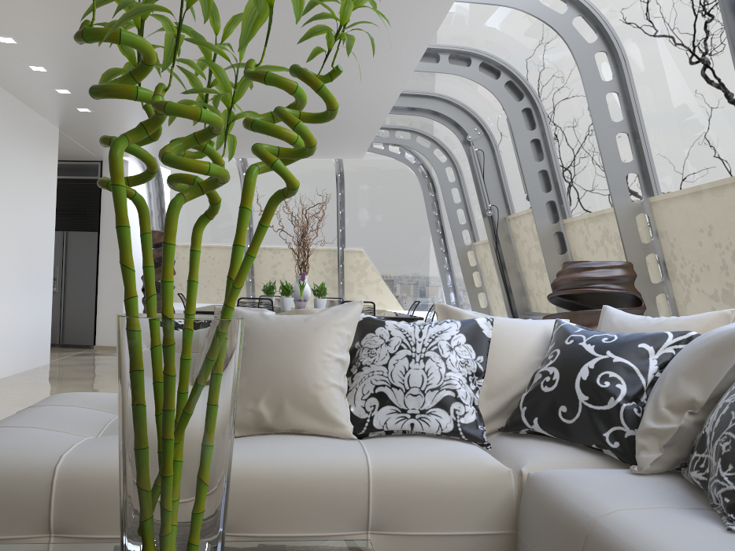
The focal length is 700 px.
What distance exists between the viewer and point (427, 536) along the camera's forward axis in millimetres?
2106

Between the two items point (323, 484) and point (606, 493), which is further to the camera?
point (323, 484)

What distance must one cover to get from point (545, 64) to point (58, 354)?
24.5 ft

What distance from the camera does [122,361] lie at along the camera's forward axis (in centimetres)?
107

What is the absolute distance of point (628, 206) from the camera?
16.2ft

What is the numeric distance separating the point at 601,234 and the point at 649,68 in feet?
5.00

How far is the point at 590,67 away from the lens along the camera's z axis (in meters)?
4.94

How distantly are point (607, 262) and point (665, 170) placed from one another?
44.6 inches

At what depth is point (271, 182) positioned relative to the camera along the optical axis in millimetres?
11412

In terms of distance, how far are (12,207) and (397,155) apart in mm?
5329

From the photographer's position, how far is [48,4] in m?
4.83

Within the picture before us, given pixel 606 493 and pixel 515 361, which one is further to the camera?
pixel 515 361

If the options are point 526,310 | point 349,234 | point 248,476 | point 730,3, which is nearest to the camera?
point 248,476

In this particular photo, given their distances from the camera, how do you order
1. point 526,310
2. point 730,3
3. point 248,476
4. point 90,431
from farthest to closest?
1. point 526,310
2. point 730,3
3. point 90,431
4. point 248,476

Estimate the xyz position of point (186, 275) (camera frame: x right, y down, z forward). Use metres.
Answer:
(-3.10, 0.00, 11.95)

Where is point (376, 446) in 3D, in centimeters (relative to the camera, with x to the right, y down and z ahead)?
(3, 57, 230)

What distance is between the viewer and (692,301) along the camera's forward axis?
4709 mm

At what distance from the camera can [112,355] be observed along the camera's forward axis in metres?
9.82

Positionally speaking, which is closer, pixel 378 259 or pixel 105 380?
pixel 105 380

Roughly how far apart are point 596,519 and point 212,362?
1118 millimetres

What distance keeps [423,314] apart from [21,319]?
5916 millimetres

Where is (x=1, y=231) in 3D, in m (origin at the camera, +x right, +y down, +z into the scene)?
(-3.66, -0.44, 7.02)

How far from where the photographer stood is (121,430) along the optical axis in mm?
1077
